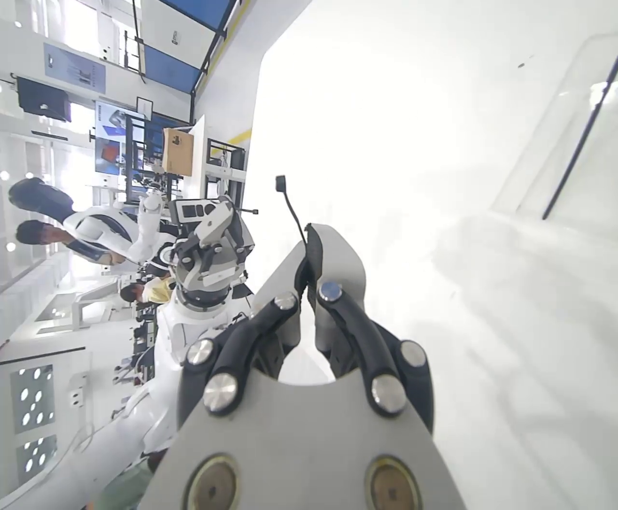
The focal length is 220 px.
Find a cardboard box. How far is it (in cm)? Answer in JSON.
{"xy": [176, 142], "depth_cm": 140.9}
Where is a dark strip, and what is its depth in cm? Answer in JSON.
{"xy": [76, 349], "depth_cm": 323.6}
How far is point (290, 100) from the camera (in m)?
0.409
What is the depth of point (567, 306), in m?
0.136
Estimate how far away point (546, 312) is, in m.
0.144
